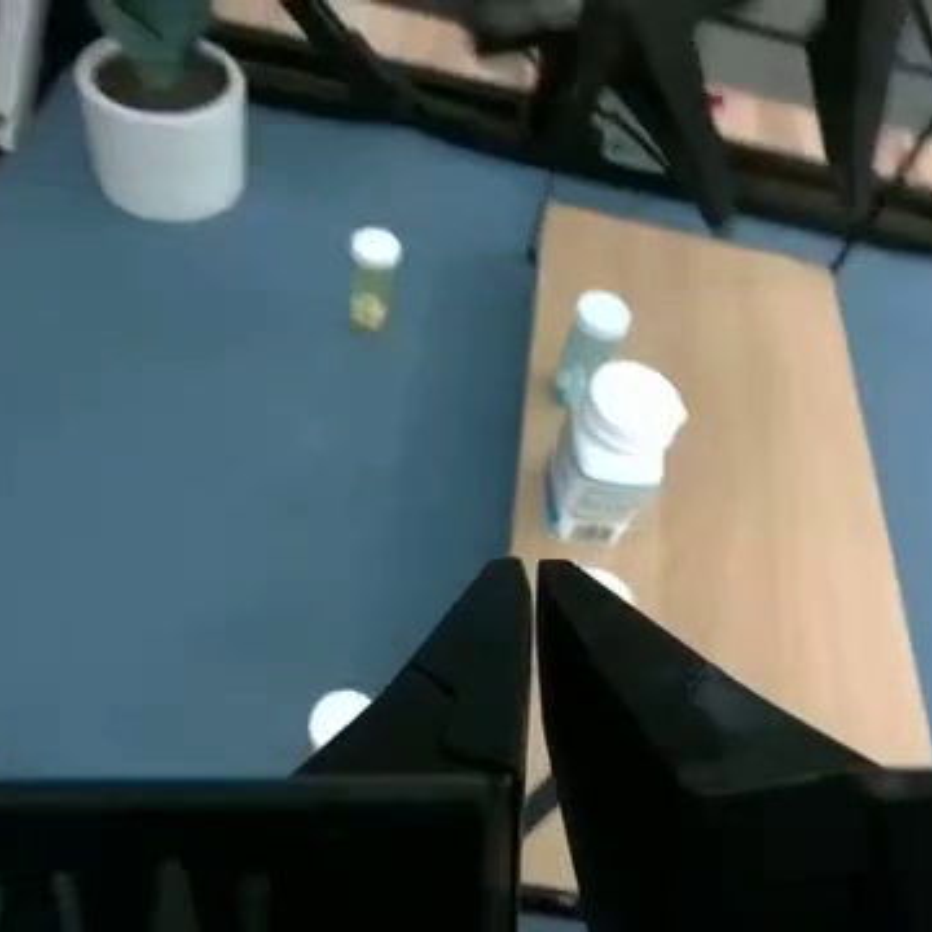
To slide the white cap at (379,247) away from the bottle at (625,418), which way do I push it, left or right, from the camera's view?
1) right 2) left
2
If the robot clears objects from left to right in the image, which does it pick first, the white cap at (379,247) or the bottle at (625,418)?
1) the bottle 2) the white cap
2
